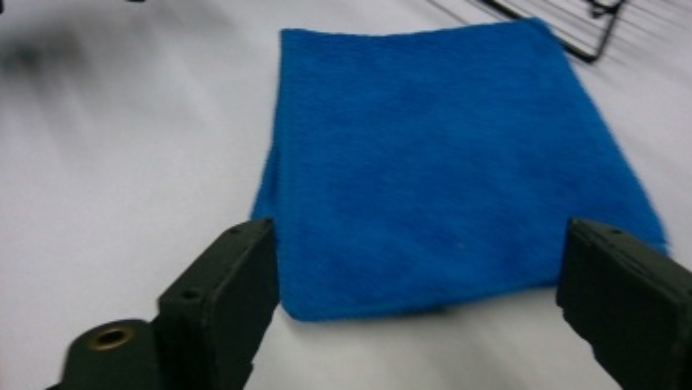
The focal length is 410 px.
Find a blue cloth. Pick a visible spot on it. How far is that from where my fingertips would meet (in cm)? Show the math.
Where the fingertips would meet: pixel (413, 239), depth ≈ 11.2 cm
Blue cloth: pixel (445, 151), depth ≈ 18.7 cm
Forward = object depth − fingertip depth = 18.7 − 11.2 = 7.5 cm
Right of the fingertips ≈ 2.0 cm
Down from the fingertips ≈ -3.5 cm
Total distance = √(forward² + right² + down²) = √(7.5² + 2.0² + (-3.5)²) = 8.5 cm
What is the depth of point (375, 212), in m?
0.171
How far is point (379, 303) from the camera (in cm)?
15.0
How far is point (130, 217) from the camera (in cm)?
19.5
